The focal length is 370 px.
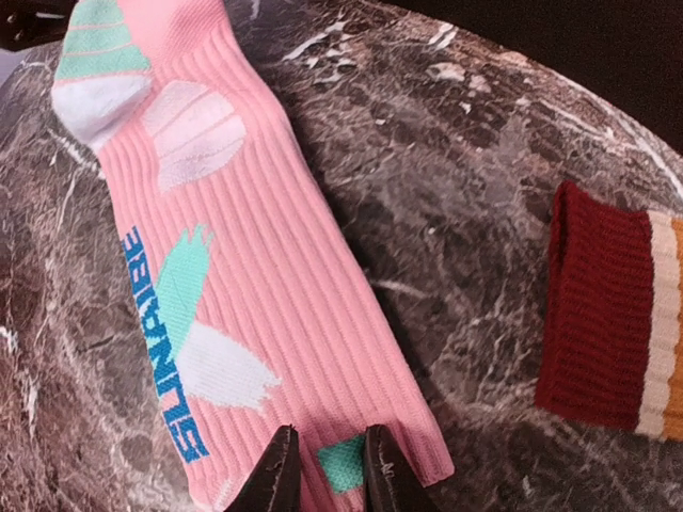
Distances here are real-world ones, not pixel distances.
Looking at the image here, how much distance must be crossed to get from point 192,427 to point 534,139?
0.16 m

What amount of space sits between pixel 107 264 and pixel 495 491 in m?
0.17

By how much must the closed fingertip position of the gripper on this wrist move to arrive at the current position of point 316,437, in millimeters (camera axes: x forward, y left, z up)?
(3, 5, 0)

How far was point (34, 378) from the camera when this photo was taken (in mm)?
135

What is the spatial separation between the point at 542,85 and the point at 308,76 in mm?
105

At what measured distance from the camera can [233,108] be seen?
0.449 feet

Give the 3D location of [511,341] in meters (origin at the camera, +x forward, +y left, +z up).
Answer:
(0.100, -0.055, -0.026)

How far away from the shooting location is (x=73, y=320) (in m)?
0.14

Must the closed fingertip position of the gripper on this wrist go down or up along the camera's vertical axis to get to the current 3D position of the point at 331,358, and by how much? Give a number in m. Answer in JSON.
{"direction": "up", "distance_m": 0.023}

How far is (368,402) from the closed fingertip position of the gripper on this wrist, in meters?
0.01

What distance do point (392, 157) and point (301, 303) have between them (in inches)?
2.49

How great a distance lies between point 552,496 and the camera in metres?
0.08

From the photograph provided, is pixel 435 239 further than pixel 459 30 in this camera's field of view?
No

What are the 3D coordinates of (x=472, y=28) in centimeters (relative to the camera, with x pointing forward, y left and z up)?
(14.1, -6.7, 10.8)

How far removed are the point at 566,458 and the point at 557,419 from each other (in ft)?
0.04

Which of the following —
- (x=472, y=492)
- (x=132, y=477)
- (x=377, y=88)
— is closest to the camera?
(x=472, y=492)

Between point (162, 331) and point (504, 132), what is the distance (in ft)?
0.48

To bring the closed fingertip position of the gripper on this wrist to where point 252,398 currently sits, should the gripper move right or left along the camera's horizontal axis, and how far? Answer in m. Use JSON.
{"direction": "left", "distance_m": 0.024}

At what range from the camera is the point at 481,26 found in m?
0.14

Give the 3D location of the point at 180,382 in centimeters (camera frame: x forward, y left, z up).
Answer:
(11.0, 5.0, -4.2)

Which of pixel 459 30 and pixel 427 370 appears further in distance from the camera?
pixel 459 30

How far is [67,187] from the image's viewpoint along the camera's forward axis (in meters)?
0.17

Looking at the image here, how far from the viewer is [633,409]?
77 millimetres

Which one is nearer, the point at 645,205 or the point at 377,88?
the point at 645,205

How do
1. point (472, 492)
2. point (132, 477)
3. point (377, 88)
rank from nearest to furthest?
1. point (472, 492)
2. point (132, 477)
3. point (377, 88)

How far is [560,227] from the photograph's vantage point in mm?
99

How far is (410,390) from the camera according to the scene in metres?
0.10
